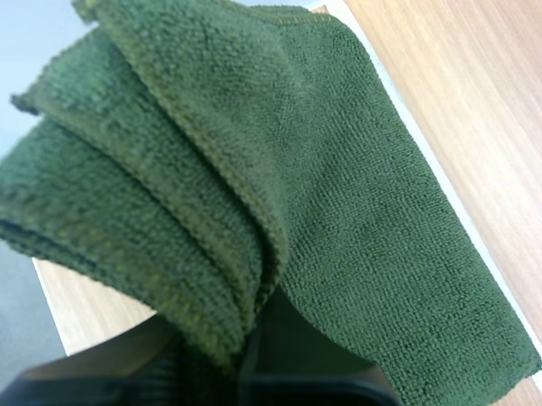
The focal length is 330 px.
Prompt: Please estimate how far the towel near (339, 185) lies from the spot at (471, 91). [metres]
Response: 0.100 m.

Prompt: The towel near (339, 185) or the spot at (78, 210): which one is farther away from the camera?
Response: The towel near (339, 185).

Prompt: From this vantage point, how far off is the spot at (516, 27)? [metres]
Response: 0.188 m.

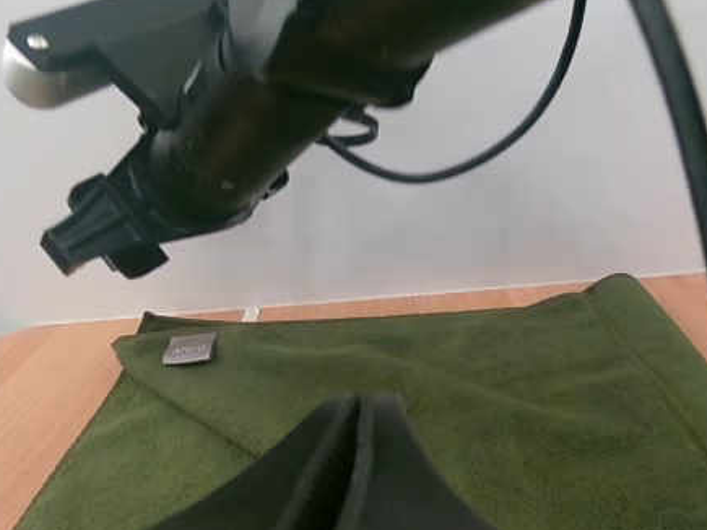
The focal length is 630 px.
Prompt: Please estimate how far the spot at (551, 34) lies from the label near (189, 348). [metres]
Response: 0.324 m.

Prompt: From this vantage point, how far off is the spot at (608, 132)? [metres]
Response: 0.429 m.

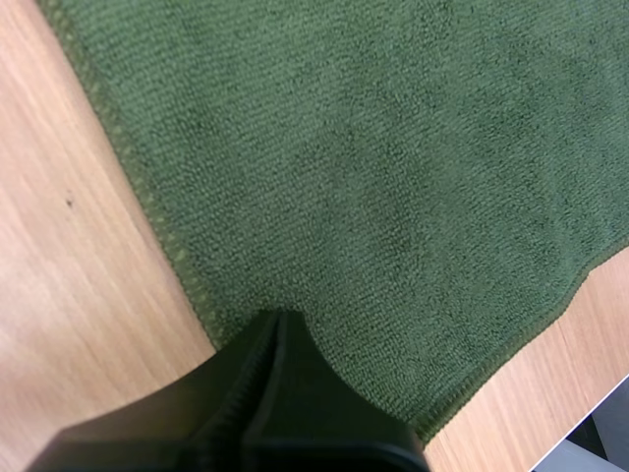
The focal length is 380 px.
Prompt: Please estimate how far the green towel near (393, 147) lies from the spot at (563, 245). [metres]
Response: 0.091 m.

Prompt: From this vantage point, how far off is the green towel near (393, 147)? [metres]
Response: 0.130 m.

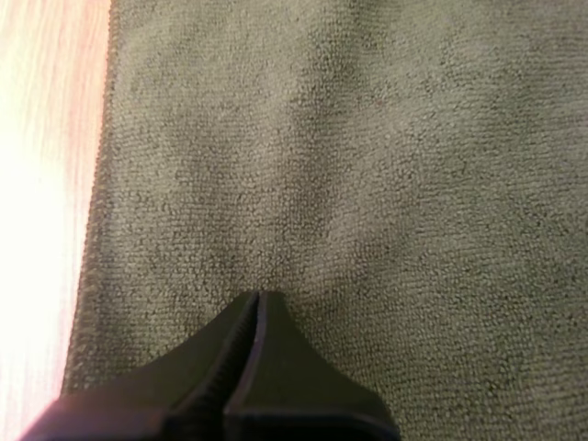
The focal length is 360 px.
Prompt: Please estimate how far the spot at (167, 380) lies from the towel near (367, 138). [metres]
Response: 0.109 m.

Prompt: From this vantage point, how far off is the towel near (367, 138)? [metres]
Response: 0.139 m.

